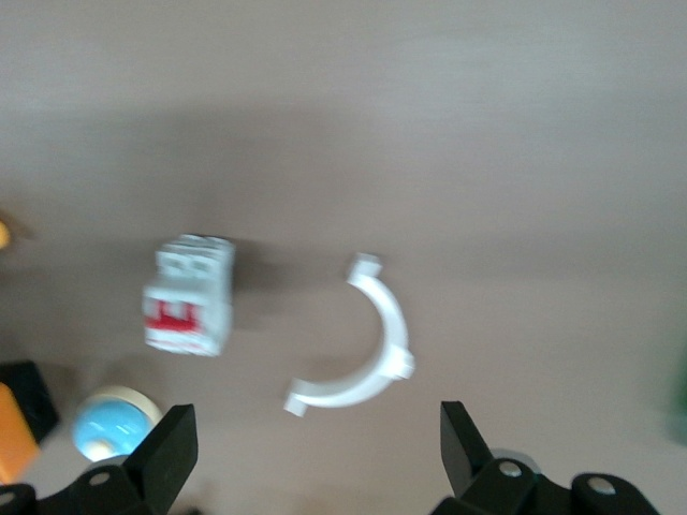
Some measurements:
The point at (566, 347): more than 20cm from the lens or not? Yes or no? Yes
Work out how far the point at (566, 347) is from the point at (74, 350). Approximately 42.7cm.
What distance separates the point at (320, 342) from the camera? Close to 35.6cm.
distance camera the point at (74, 350) 35.5cm.
